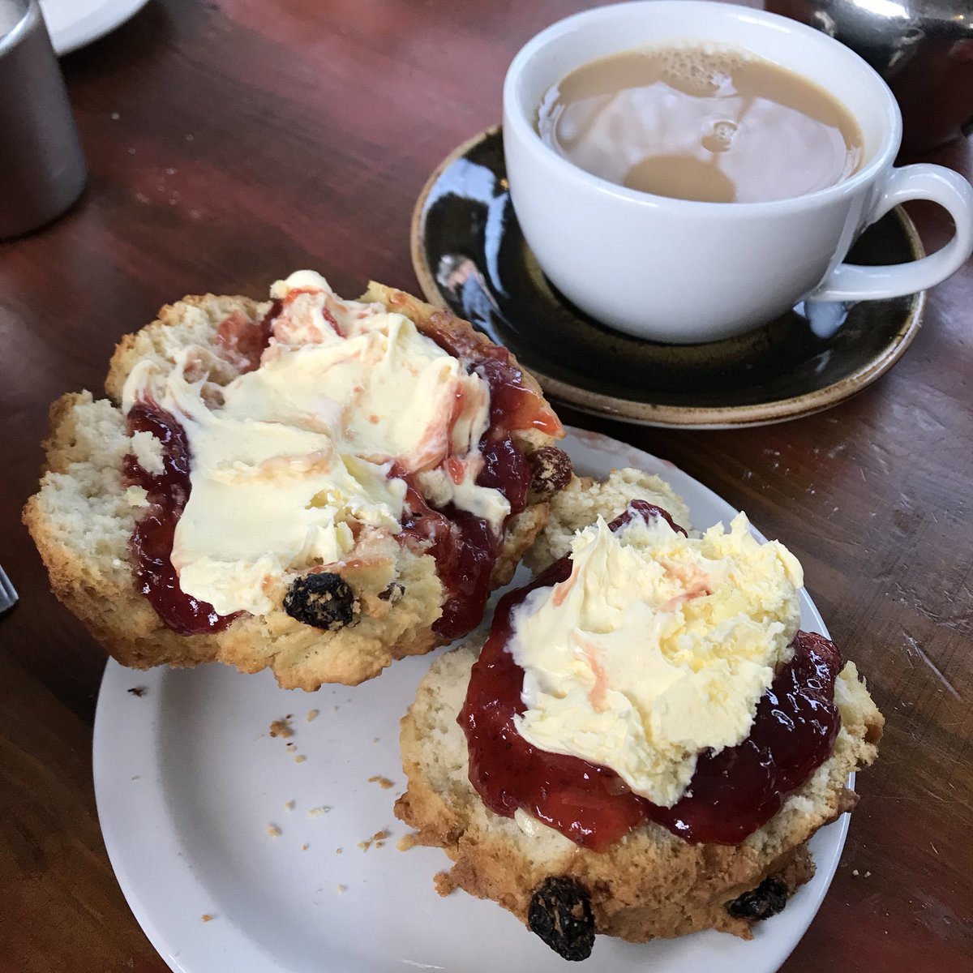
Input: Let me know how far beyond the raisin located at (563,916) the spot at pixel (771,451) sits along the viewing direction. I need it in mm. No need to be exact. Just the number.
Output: 80
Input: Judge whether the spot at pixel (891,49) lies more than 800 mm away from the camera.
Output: No.
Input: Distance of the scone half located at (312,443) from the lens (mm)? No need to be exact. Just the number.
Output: 250
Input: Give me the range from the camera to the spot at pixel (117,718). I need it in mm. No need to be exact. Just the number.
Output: 253
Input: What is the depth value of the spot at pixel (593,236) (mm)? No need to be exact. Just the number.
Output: 285
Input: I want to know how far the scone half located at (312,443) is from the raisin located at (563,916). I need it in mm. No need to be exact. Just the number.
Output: 94
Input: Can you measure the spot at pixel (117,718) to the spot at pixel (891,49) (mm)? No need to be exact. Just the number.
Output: 242
